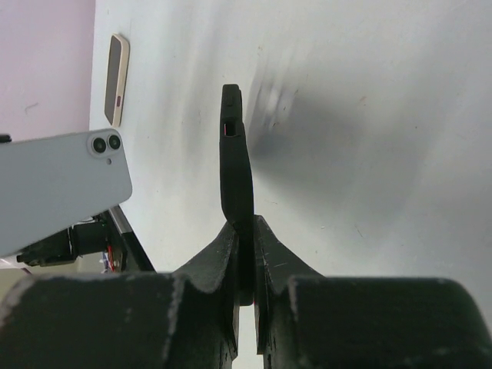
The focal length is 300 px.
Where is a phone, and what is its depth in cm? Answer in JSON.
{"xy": [60, 180], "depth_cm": 22.8}
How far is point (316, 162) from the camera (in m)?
0.207
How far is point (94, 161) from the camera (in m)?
0.259
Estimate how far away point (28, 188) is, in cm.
20.5
